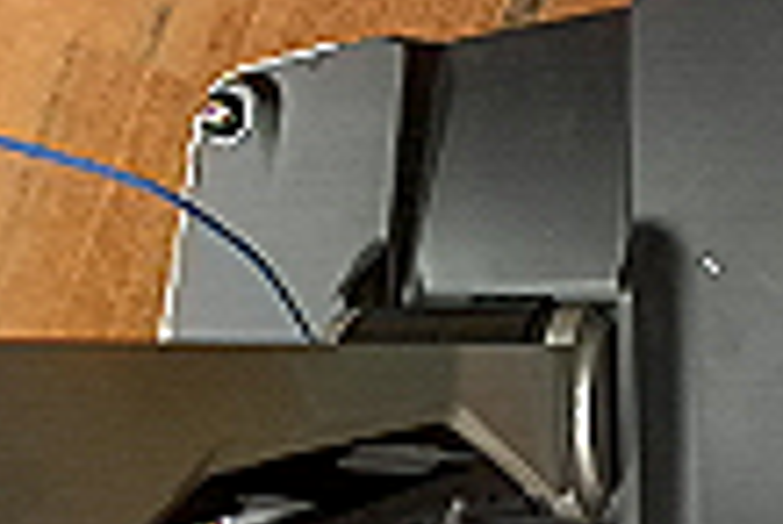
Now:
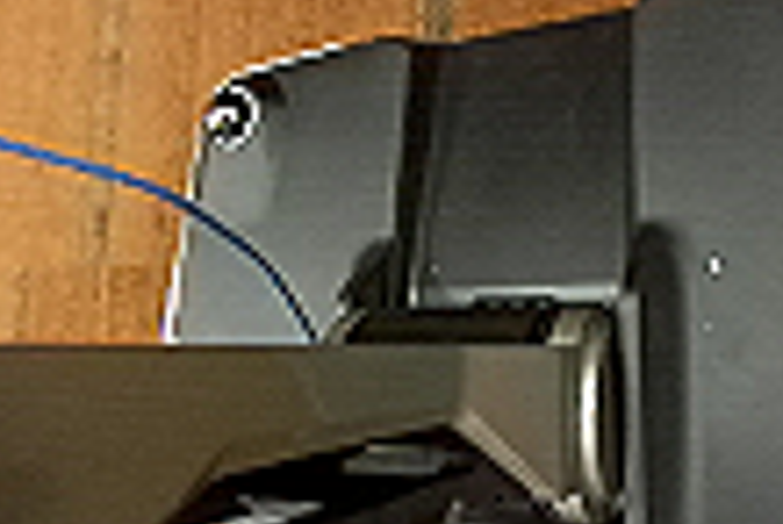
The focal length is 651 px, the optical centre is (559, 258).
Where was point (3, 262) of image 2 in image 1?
[68, 15]
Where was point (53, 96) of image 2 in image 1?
out of view
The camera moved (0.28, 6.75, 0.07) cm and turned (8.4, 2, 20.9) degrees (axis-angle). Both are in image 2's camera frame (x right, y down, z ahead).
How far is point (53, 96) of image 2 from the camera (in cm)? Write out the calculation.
In image 1: out of view, so can't triangulate
Depth by eye ≈ 108.5 cm
